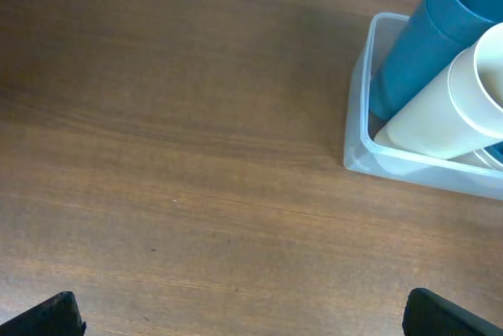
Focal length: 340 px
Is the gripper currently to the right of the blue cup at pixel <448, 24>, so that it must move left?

No

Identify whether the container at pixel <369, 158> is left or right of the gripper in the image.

Right, no doubt.

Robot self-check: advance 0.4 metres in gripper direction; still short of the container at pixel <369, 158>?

No

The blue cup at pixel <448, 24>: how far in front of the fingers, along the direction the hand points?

Roughly 26.4 centimetres.

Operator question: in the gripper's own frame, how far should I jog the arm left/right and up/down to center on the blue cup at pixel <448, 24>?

The sideways and vertical offset from the gripper's axis to the blue cup at pixel <448, 24> is 18.1 centimetres to the right and 7.2 centimetres up.

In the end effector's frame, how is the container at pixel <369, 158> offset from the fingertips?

Go 14.2 centimetres to the right, 6.9 centimetres down and 29.7 centimetres forward.

